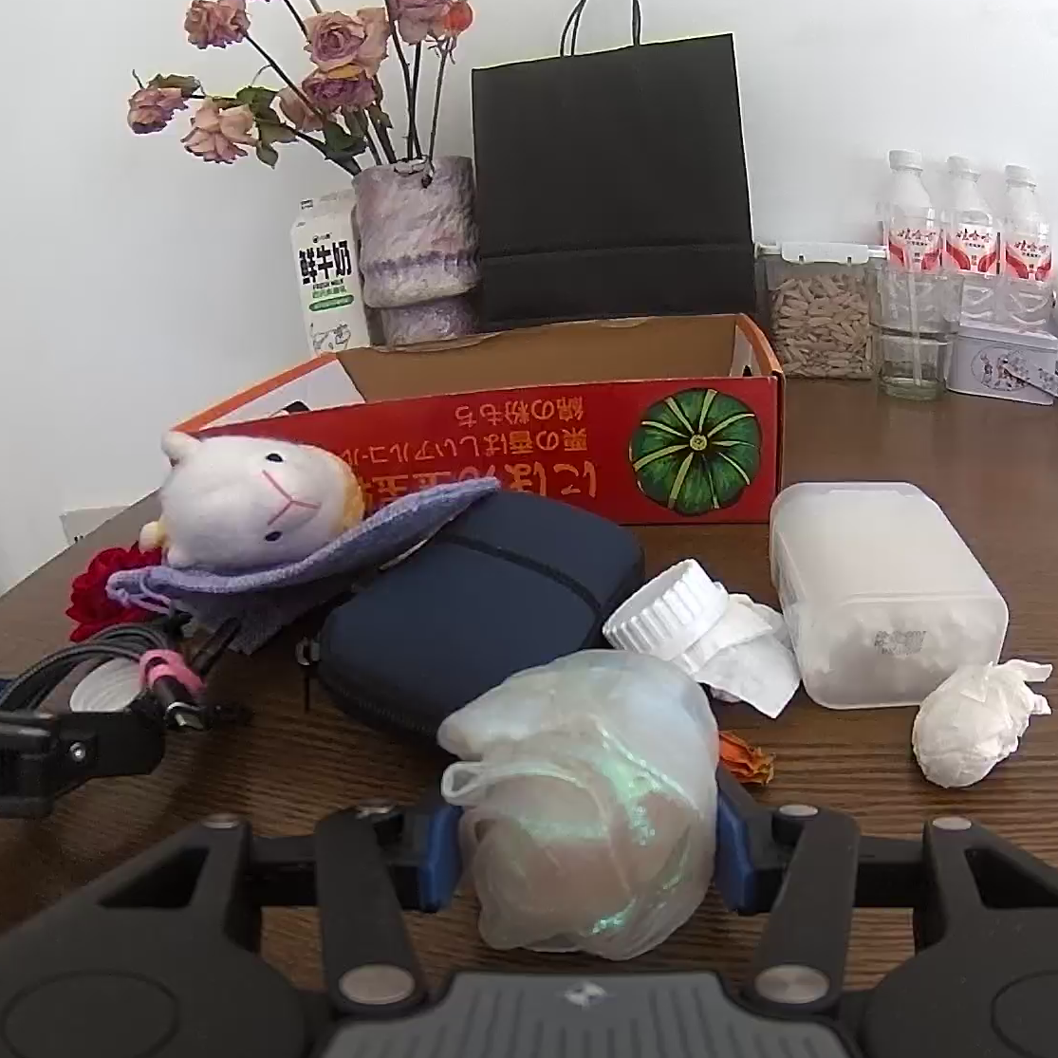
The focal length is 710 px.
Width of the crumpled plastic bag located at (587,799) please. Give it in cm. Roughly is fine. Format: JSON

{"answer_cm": 4}

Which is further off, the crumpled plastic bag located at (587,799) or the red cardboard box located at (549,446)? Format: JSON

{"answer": "red cardboard box"}

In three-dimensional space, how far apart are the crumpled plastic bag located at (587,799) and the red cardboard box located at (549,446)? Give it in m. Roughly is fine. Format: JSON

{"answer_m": 0.23}

